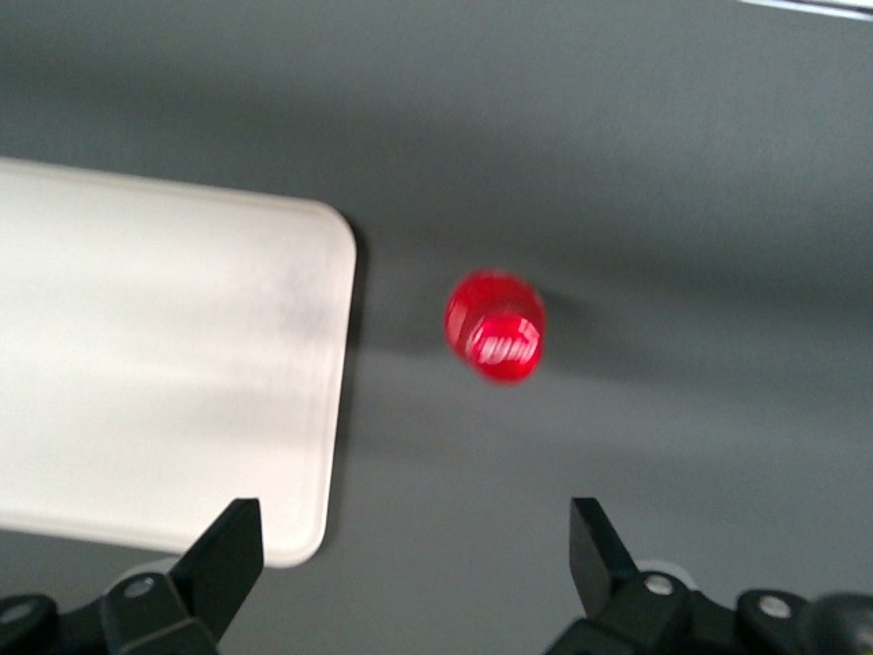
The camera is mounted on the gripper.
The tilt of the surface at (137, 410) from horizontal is 0 degrees.
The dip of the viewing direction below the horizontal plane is 83 degrees.
